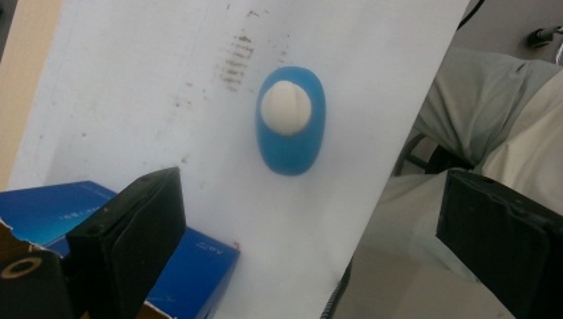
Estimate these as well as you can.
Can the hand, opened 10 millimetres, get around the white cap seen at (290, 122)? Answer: No
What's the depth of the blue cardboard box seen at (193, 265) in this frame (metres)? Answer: It's about 0.327 metres away.
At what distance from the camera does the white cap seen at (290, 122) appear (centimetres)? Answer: That's 18.7 centimetres.
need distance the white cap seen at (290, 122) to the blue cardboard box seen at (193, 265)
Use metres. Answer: Roughly 0.227 metres.
